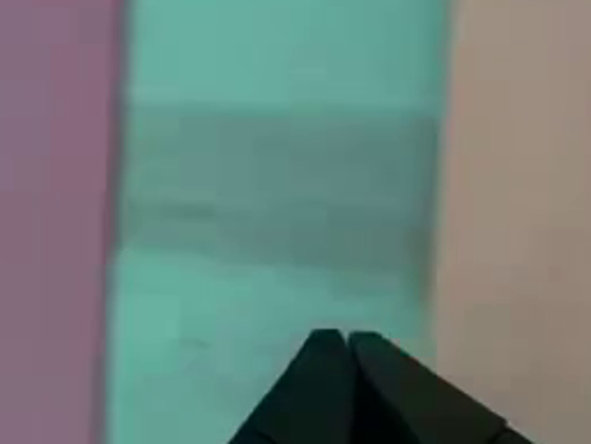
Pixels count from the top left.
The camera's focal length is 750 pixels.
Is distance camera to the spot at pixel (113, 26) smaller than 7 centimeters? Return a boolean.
false

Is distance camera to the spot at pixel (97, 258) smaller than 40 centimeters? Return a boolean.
true

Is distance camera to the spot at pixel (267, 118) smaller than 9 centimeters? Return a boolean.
false

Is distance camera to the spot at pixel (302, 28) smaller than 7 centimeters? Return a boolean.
false

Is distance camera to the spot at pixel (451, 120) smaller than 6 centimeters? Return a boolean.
false

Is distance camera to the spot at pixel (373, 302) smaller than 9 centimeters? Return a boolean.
false

